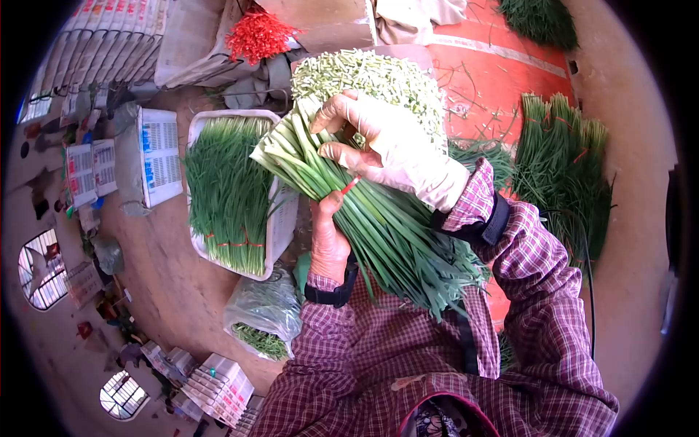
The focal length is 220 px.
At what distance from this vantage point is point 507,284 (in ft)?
0.738

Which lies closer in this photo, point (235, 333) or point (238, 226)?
point (238, 226)

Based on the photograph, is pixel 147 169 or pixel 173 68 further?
pixel 147 169

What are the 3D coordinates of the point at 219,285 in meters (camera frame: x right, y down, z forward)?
(-0.980, 0.512, 1.523)

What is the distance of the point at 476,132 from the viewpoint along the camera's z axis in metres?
0.855

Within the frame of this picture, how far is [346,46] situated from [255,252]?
903 millimetres

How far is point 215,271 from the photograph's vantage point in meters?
1.490

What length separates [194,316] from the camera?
71.78 inches

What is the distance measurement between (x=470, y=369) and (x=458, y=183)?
14.41 inches

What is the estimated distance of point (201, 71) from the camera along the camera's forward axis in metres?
0.650

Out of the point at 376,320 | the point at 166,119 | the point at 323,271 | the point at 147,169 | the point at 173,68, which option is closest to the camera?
the point at 323,271

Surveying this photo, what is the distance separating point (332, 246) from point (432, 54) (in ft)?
3.310

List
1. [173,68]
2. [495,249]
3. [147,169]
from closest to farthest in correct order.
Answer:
[495,249] → [173,68] → [147,169]

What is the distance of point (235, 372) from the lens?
1734 millimetres

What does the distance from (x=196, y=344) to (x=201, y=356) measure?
0.826ft

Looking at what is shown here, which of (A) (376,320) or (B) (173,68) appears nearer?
(A) (376,320)

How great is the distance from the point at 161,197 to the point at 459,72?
1.828 metres

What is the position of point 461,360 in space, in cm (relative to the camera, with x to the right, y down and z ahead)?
(23.4, 27.6, 33.4)

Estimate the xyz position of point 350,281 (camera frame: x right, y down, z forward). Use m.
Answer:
(0.011, 0.101, 0.363)

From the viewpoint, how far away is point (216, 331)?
1.743 meters

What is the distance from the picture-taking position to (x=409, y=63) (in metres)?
0.513

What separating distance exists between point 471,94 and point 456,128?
0.200 m

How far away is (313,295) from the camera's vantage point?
0.308 meters
